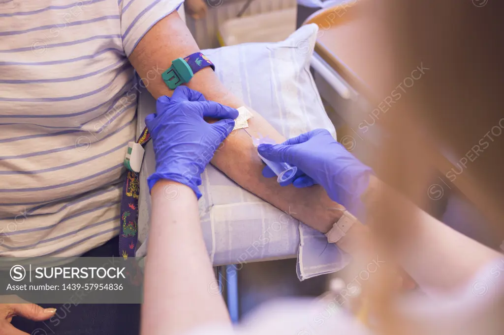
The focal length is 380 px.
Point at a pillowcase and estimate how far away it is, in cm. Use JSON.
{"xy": [229, 201], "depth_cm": 55.6}
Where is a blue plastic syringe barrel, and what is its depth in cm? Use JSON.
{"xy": [280, 169], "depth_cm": 56.2}
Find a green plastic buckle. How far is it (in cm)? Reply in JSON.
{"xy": [177, 74], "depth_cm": 58.2}
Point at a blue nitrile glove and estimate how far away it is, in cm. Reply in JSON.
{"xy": [322, 166], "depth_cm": 49.6}
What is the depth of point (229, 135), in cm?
59.0
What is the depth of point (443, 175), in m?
0.302
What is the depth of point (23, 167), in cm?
51.7
